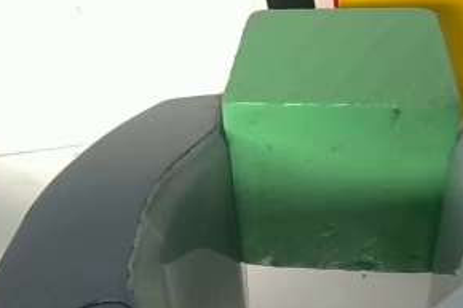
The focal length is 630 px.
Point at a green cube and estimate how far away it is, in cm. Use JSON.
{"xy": [340, 102], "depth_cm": 9.9}
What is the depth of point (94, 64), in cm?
26.9
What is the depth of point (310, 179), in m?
0.106
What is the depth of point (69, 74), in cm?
27.3
